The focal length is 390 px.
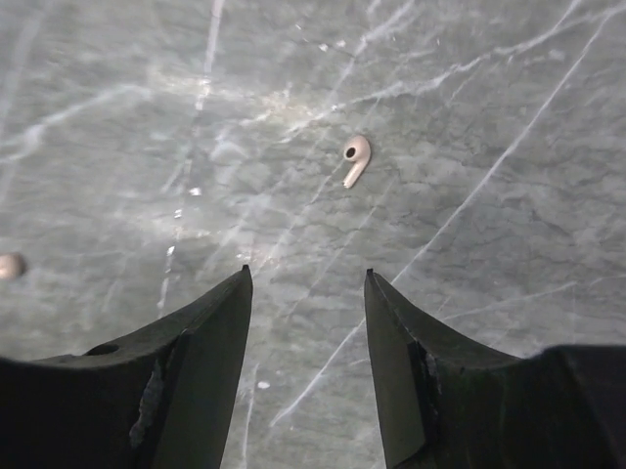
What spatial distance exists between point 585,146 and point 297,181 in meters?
0.170

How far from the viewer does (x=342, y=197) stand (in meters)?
0.243

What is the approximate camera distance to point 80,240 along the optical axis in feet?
0.888

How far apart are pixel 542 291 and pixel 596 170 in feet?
0.256

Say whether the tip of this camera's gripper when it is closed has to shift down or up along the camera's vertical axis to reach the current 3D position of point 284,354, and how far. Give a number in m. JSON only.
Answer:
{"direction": "down", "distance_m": 0.066}

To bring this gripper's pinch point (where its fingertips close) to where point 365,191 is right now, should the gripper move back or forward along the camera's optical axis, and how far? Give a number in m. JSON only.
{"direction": "forward", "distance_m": 0.091}

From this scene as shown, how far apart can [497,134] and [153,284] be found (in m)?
0.245

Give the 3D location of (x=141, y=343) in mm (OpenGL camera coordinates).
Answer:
(-38, -23, -80)

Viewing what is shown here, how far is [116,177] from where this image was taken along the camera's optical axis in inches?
10.21

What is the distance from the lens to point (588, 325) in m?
0.237

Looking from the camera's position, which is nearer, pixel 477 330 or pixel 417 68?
pixel 417 68

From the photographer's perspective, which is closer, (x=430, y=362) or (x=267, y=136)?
(x=430, y=362)

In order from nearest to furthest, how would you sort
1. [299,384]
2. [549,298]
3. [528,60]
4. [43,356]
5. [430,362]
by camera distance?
[430,362], [528,60], [549,298], [299,384], [43,356]

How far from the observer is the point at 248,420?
278mm

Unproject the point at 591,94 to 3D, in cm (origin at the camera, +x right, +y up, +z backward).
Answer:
(15.3, 7.8, -21.5)

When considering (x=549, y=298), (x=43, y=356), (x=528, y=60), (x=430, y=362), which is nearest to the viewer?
(x=430, y=362)

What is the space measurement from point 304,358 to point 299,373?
1.3 centimetres

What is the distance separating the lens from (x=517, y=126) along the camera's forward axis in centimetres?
22.3

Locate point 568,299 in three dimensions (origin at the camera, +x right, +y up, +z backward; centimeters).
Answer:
(15.4, -4.2, -23.6)

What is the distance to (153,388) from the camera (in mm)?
65

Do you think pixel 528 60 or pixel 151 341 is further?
pixel 528 60

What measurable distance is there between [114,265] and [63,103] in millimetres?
115

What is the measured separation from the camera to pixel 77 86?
25.2 centimetres

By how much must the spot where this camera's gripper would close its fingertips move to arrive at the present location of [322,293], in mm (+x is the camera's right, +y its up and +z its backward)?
(7, -22, -106)

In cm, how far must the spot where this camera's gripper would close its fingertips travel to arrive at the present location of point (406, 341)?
7.2

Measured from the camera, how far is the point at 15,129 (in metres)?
0.263

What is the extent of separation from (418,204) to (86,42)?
23.7 centimetres
